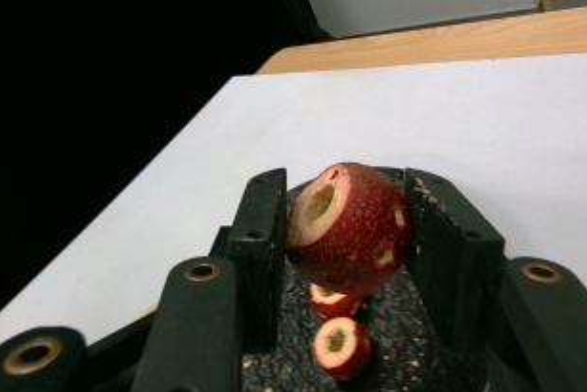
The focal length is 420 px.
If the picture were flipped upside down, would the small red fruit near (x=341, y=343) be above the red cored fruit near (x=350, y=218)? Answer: yes
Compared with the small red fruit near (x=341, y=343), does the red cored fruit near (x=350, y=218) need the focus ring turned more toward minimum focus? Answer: yes
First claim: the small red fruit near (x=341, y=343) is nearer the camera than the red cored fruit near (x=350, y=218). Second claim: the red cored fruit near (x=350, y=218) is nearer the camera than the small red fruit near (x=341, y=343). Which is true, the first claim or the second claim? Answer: the second claim
